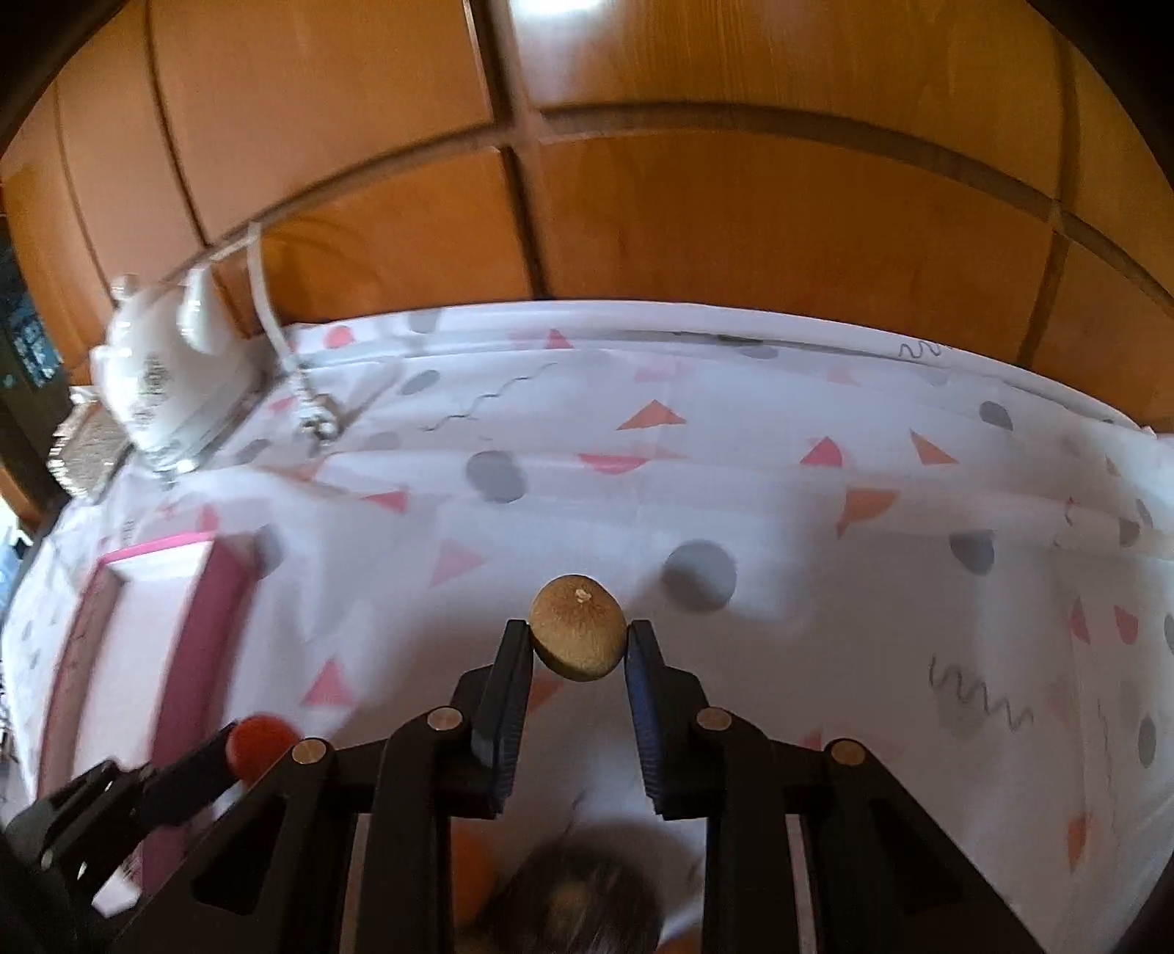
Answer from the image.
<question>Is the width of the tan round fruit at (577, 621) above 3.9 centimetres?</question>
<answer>No</answer>
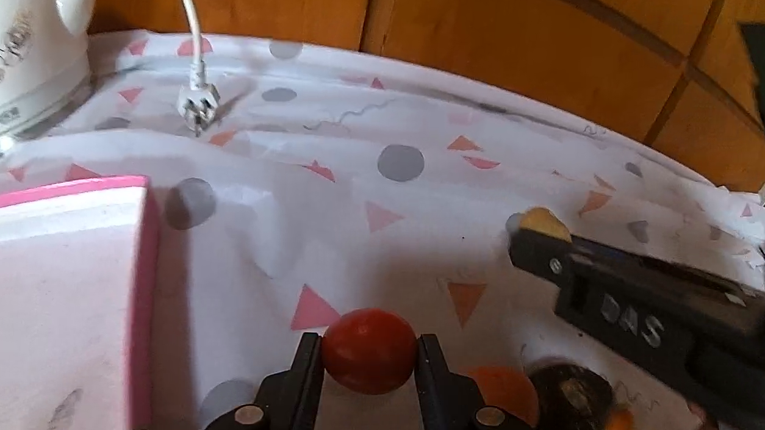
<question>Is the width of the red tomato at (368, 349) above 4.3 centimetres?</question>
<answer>No</answer>
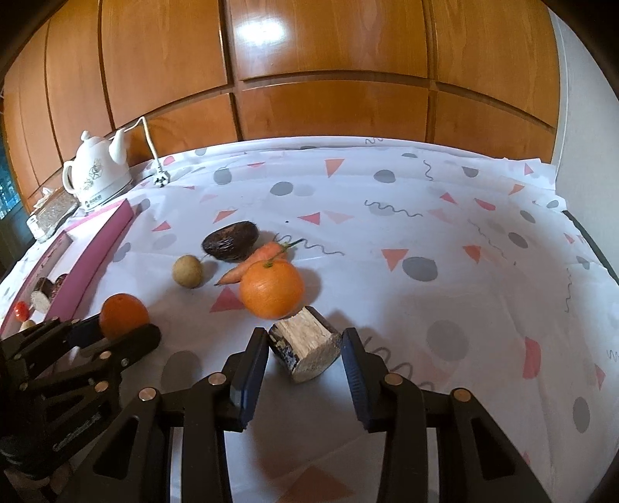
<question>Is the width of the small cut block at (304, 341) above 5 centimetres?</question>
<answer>No</answer>
